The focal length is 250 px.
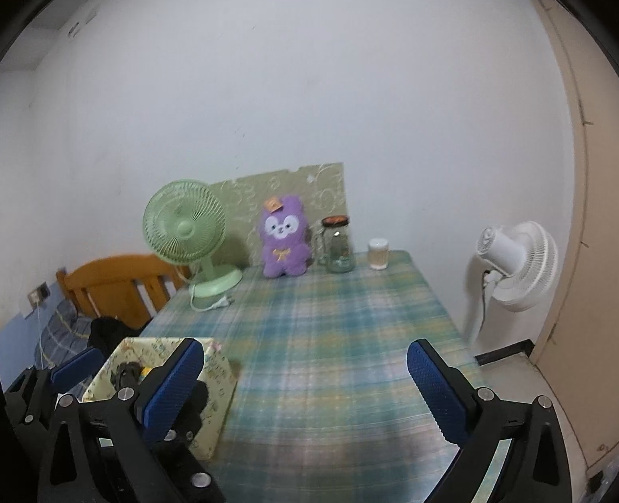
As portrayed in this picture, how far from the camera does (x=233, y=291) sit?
2.105 feet

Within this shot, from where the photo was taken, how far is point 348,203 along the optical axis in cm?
70.5

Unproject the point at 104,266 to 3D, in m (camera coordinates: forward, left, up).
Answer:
(0.780, 0.867, -0.043)

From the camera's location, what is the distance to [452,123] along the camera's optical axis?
588 millimetres

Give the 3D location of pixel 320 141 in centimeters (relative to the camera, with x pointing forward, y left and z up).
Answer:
(64.2, -3.0, 30.9)

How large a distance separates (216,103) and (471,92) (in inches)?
31.10

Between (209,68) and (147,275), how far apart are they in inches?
29.76

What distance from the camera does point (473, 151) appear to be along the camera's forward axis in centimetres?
61.2

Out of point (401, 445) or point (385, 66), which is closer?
point (401, 445)

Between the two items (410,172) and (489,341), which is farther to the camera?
(489,341)

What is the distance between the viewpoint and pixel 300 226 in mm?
663

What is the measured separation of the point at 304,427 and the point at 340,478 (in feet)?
0.294

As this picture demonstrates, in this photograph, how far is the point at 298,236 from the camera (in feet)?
2.165

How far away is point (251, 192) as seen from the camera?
70.5 cm

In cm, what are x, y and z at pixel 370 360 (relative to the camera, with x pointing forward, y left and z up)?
(35.9, -9.8, -17.3)

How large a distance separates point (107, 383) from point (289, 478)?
1.006ft

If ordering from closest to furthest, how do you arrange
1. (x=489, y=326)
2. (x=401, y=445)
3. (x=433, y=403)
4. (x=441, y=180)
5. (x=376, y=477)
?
(x=433, y=403) < (x=376, y=477) < (x=401, y=445) < (x=441, y=180) < (x=489, y=326)

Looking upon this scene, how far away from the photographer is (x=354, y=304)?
51.1 centimetres

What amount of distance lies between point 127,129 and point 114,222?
36.1 centimetres

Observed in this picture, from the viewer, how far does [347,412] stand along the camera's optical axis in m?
0.275

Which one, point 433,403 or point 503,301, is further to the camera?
point 503,301

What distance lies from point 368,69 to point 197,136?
1.769 feet

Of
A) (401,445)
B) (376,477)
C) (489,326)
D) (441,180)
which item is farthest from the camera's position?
(489,326)
